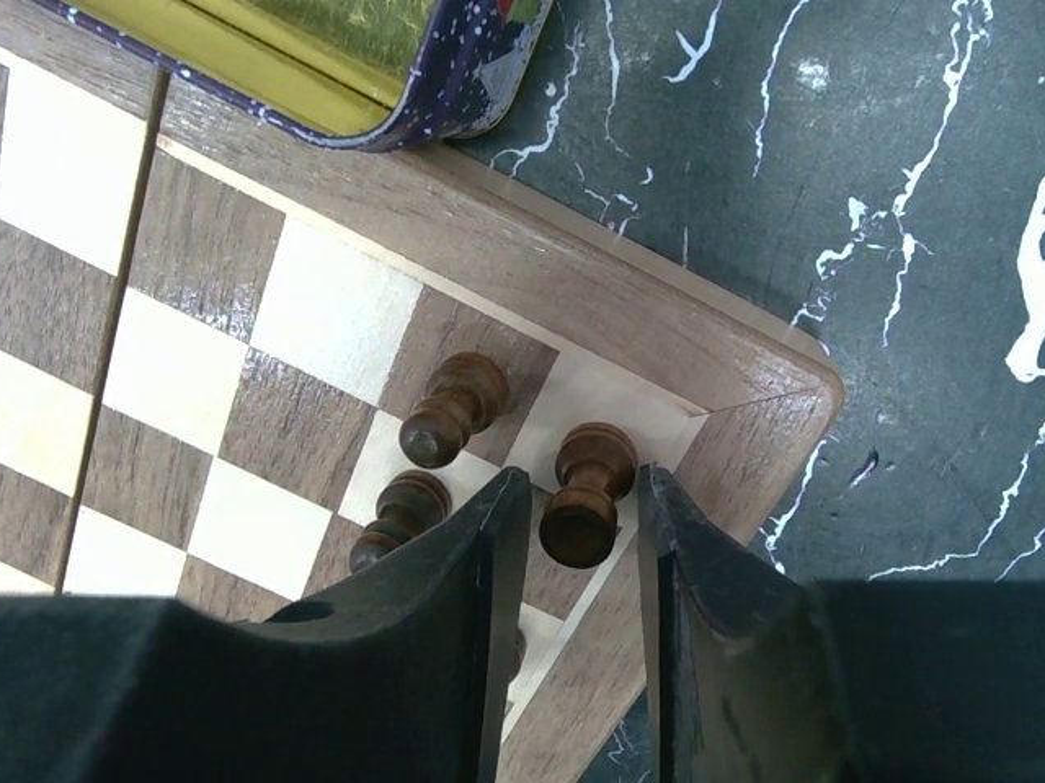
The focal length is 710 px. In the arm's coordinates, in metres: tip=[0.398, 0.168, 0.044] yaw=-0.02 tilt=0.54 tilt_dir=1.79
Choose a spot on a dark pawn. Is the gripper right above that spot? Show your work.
Dark pawn: at (598, 457)
Going straight down, the gripper lands at: (579, 482)
Offset right in the picture ≈ 0.005 m
Offset up in the picture ≈ 0.008 m
Picture right, in the arm's axes = (cos(yaw), sin(yaw)) = (cos(-0.02), sin(-0.02)) = (1.000, -0.020)
Picture up, in the arm's axes = (-sin(yaw), cos(yaw)) = (0.020, 1.000)
Move = offset right × picture right + offset up × picture up = 0.005 × (1.000, -0.020) + 0.008 × (0.020, 1.000) = (0.005, 0.008) m
Goal = tip + move = (0.398, 0.168) + (0.005, 0.008) = (0.403, 0.176) m
Length of the move = √(0.005² + 0.008²) = 0.009 m
Lined up (within 0.02 m)? 0.009 < 0.02, so yes
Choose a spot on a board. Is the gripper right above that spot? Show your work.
Board: at (185, 351)
Going straight down, the gripper lands at: (579, 482)
Offset right in the picture ≈ -0.086 m
Offset up in the picture ≈ 0.025 m
Picture right, in the arm's axes = (cos(yaw), sin(yaw)) = (cos(-0.02), sin(-0.02)) = (1.000, -0.020)
Picture up, in the arm's axes = (-sin(yaw), cos(yaw)) = (0.020, 1.000)
Move = offset right × picture right + offset up × picture up = -0.086 × (1.000, -0.020) + 0.025 × (0.020, 1.000) = (-0.085, 0.027) m
Goal = tip + move = (0.398, 0.168) + (-0.085, 0.027) = (0.313, 0.195) m
Length of the move = √((-0.085)² + 0.027²) = 0.089 m
Lined up (within 0.02 m)? 0.089 ≥ 0.02, so no
